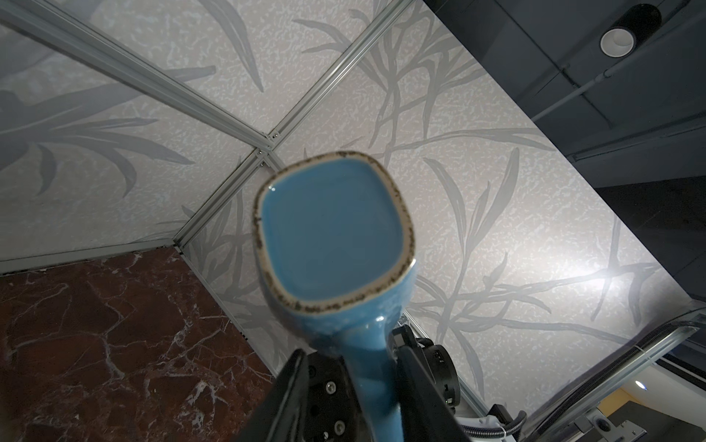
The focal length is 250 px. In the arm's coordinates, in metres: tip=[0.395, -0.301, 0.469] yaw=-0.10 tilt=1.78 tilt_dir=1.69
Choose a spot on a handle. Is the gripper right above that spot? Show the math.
Handle: at (376, 367)
Where the gripper would land: below the picture
Error right in the picture ≈ 0.001 m
Error up in the picture ≈ -0.011 m (measured in the arm's xy plane; from this camera angle, the point appears above the landing spot)
Picture right, in the arm's axes = (cos(yaw), sin(yaw)) = (cos(-0.10), sin(-0.10)) = (0.995, -0.100)
Picture up, in the arm's axes = (-sin(yaw), cos(yaw)) = (0.100, 0.995)
Move = error right · picture right + error up · picture up = 0.001 · (0.995, -0.100) + (-0.011) · (0.100, 0.995) = (0.000, -0.011) m
New position = tip + move = (0.395, -0.301) + (0.000, -0.011) = (0.395, -0.312) m
Distance to move = √(0.000² + (-0.011)²) = 0.011 m
Lined up (within 0.02 m)? 0.011 < 0.02, so yes
